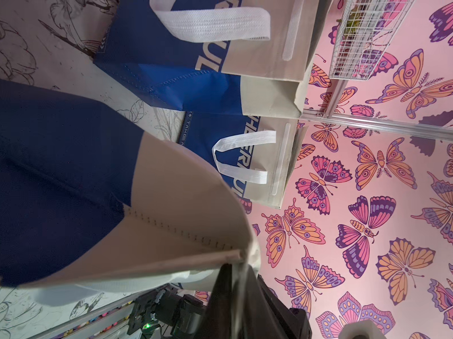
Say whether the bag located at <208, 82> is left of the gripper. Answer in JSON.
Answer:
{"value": true}
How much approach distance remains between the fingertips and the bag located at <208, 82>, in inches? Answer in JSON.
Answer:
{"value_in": 9.1}
